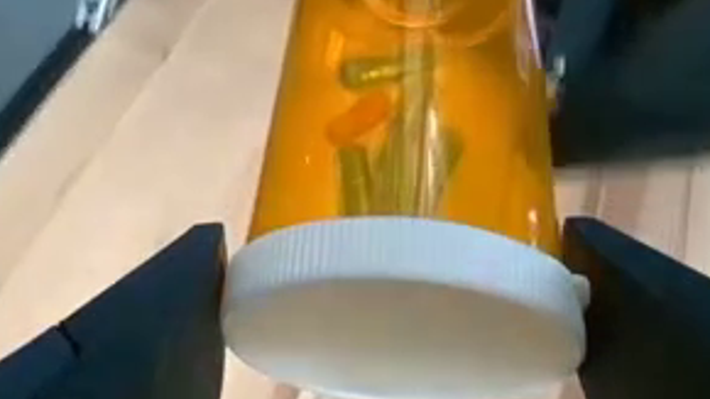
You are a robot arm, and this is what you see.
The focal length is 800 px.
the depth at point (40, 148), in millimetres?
484 mm

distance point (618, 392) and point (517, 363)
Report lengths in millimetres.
14 mm

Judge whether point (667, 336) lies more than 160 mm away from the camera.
no

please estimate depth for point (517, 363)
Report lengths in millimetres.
102 mm

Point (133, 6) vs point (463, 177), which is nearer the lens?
point (463, 177)

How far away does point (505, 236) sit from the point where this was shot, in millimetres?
92 mm

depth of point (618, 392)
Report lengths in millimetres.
91 mm

